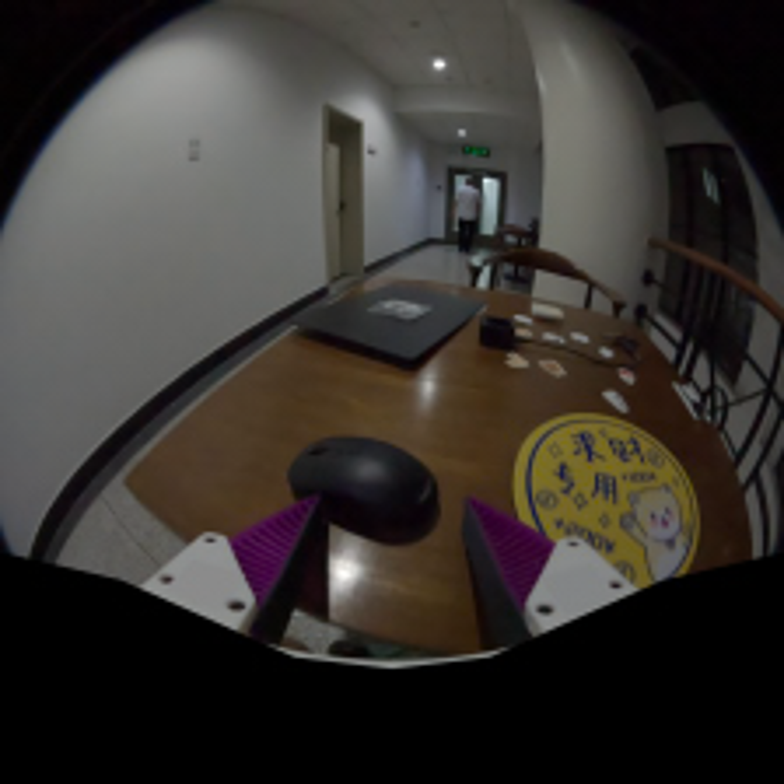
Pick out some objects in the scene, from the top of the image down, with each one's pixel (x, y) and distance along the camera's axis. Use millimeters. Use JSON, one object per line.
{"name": "wooden chair", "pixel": [509, 236], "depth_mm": 4049}
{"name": "wooden chair", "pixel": [544, 260], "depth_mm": 1158}
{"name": "black laptop", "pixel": [397, 323], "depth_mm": 461}
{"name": "small black box", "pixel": [495, 330], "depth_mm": 414}
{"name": "small white sticker", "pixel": [614, 397], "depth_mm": 323}
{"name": "round yellow mouse pad", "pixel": [603, 481], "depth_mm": 213}
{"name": "black computer mouse", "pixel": [365, 488], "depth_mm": 178}

